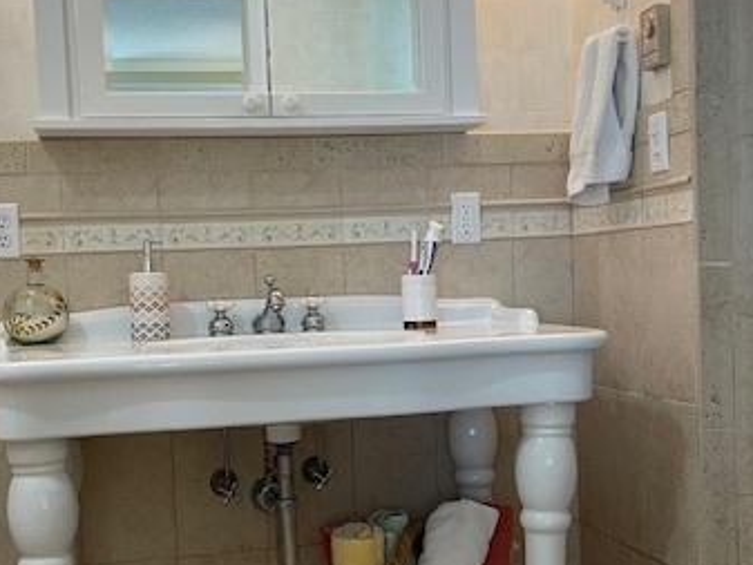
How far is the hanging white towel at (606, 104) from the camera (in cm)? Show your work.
Edge pixels: (614, 26), (596, 200)
Actual size ≈ 33.2 cm
Size in pixels = √((614 − 596)² + (200 − 26)²) = 175 px
Focal length ≈ 1010 px
Distance from the camera = focal length × actual size ÷ size in pixels = 1010 × 33.2 ÷ 175 = 191.6 cm
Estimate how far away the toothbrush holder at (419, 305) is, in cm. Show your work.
Edge pixels: (418, 273), (420, 331)
Actual size ≈ 10.7 cm
Size in pixels = √((420 − 418)² + (331 − 273)²) = 58 px
Distance from the camera = focal length × actual size ÷ size in pixels = 1010 × 10.7 ÷ 58 = 186.3 cm
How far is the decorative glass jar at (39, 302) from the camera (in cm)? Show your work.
Edge pixels: (34, 257), (34, 346)
Actual size ≈ 16.0 cm
Size in pixels = 346 − 257 = 89 px
Distance from the camera = focal length × actual size ÷ size in pixels = 1010 × 16.0 ÷ 89 = 181.6 cm
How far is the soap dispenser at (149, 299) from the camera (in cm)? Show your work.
Edge pixels: (145, 240), (152, 343)
Actual size ≈ 19.6 cm
Size in pixels = √((152 − 145)² + (343 − 240)²) = 103 px
Distance from the camera = focal length × actual size ÷ size in pixels = 1010 × 19.6 ÷ 103 = 192.2 cm
